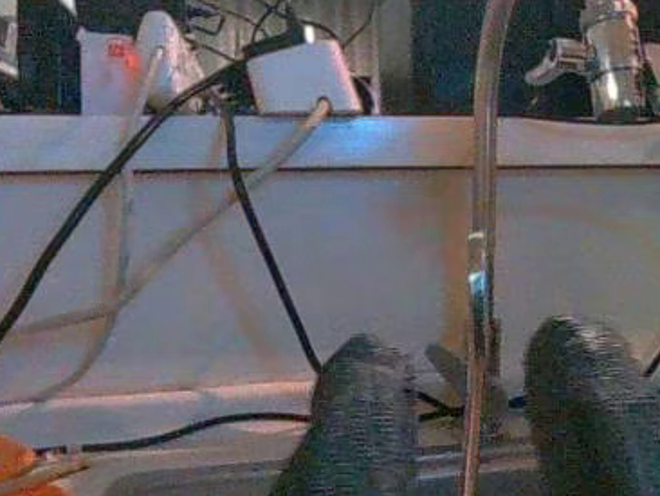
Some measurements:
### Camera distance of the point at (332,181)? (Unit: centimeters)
Maybe 53.2 cm.

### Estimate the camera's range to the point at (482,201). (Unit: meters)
0.493 m, roughly.

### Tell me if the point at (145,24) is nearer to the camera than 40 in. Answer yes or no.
Yes

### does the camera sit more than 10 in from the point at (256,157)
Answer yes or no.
Yes

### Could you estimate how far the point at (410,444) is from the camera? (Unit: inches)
Maybe 3.2 in.

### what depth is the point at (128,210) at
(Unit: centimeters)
50.6 cm or so.

